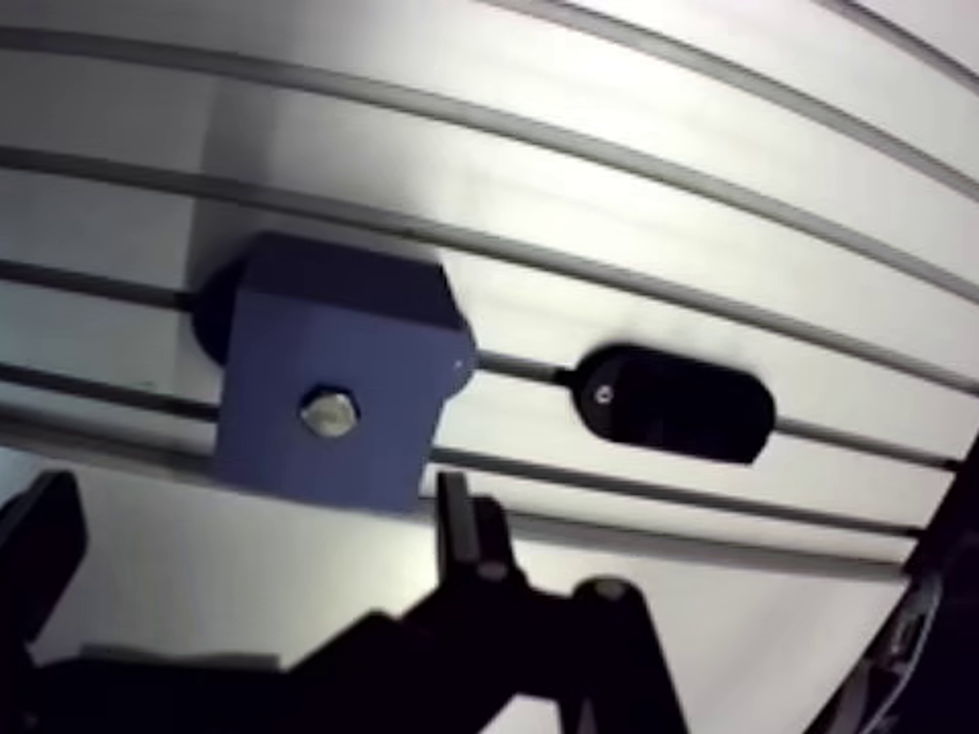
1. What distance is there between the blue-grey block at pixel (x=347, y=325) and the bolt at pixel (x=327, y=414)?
3.2cm
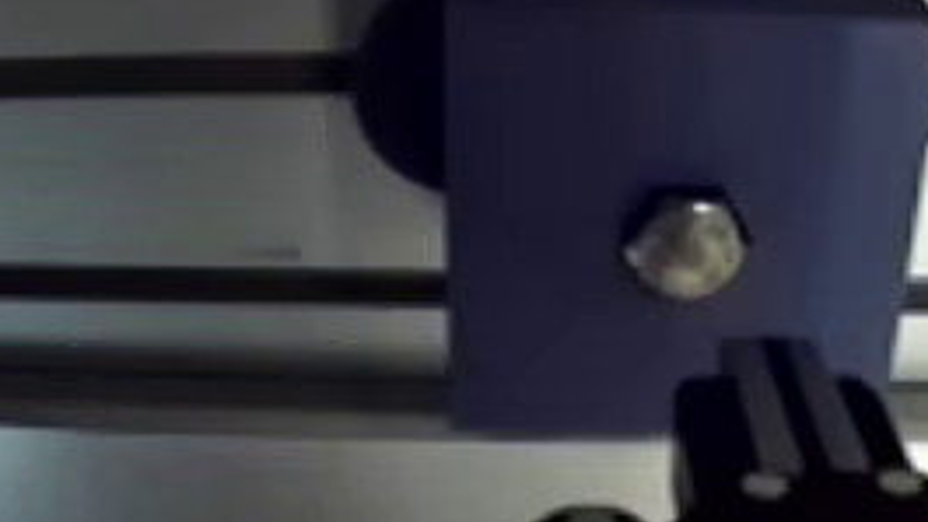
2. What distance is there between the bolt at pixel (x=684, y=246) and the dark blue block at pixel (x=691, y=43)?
3.2cm
